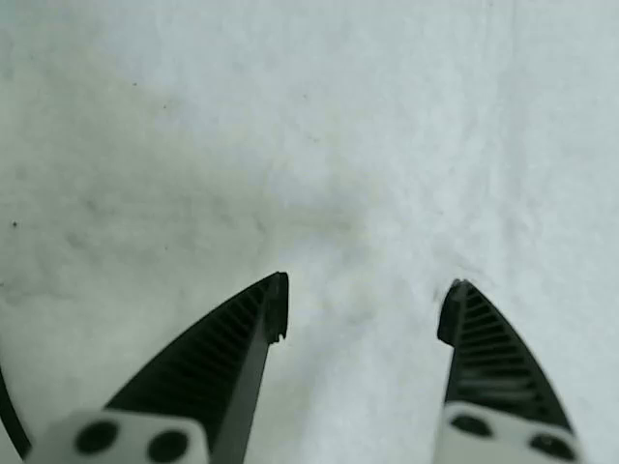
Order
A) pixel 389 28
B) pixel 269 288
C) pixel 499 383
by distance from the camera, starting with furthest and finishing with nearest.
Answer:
pixel 389 28 > pixel 269 288 > pixel 499 383

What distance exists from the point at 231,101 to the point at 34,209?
81mm

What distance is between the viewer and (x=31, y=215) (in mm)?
158

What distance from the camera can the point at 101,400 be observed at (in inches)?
6.41

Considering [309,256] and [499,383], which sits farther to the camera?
[309,256]

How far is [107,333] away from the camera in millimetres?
161

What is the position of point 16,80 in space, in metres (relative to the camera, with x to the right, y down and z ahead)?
(-0.102, -0.051, 0.156)

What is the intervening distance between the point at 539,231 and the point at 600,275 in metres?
0.029

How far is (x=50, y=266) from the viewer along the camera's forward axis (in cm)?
16.0

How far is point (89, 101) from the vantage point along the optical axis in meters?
0.156

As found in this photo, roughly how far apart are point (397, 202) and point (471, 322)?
6.3cm

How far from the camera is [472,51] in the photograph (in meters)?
0.159

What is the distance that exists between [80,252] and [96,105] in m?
0.053

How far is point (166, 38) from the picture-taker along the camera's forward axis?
156mm

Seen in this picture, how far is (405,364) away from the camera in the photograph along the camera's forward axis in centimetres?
16.5

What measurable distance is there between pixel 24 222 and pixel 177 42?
85 mm

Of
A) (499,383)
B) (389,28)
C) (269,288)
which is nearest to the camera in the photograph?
(499,383)

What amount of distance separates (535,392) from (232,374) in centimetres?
6.0

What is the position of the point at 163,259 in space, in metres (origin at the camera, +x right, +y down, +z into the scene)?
(-0.051, 0.012, 0.160)

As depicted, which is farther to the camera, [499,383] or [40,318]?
[40,318]

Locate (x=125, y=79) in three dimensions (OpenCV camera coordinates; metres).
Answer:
(-0.063, -0.052, 0.156)

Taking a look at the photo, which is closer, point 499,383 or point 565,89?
point 499,383

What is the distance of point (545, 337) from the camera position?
166mm
